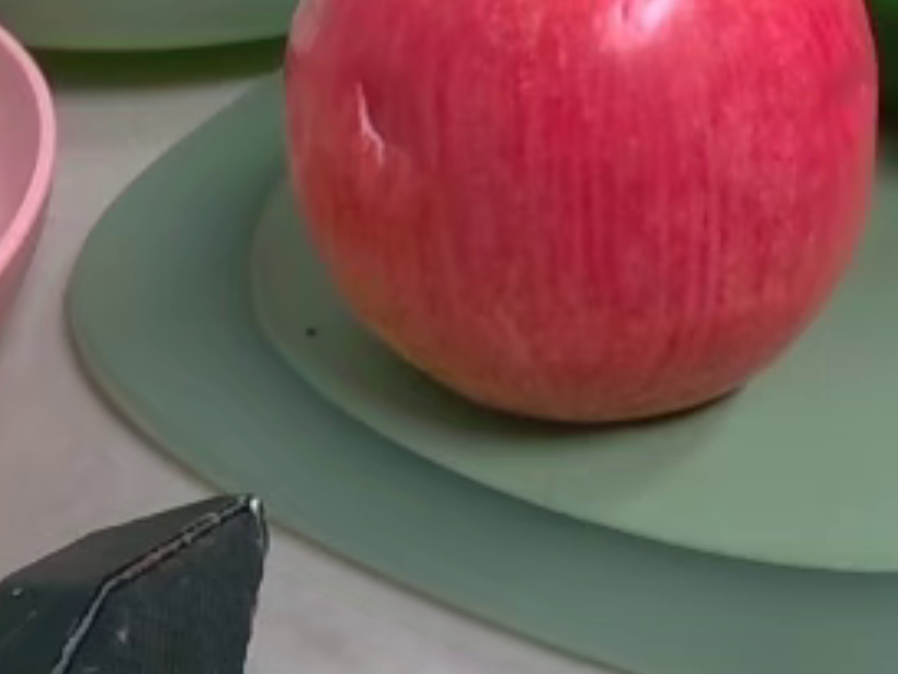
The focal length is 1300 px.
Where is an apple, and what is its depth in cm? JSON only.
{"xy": [583, 83], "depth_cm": 14.0}
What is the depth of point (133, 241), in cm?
20.9
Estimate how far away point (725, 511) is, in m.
0.17
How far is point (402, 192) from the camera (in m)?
0.15
